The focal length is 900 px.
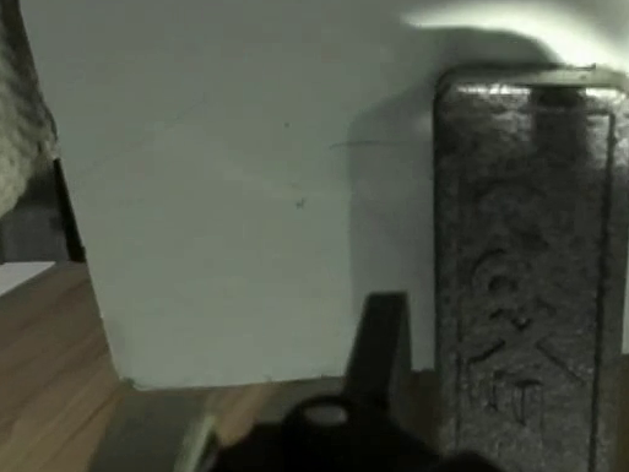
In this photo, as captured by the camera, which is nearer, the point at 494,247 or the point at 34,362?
the point at 494,247

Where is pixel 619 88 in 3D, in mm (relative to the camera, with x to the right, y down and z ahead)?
(70, -34, 198)

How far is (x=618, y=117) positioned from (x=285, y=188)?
0.337ft

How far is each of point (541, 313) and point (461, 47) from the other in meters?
0.075

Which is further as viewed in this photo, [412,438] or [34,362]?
[34,362]

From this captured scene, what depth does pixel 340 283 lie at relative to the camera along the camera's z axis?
0.268m

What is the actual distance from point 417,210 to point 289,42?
0.189ft

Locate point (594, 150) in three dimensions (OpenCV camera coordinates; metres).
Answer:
(0.065, -0.020, 0.202)

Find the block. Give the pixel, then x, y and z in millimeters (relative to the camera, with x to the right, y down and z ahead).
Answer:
(529, 278), at (52, 11, 215)

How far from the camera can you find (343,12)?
24.4 centimetres

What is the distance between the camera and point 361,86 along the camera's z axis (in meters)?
0.249

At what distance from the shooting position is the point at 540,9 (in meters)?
0.228

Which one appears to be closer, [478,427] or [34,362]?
[478,427]

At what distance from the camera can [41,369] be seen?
3.480ft

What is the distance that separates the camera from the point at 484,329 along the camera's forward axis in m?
0.222

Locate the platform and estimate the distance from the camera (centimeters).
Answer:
(228, 157), 26.7 centimeters

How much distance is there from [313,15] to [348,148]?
0.037 metres

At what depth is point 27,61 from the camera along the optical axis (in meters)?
0.297

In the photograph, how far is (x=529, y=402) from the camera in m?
0.225
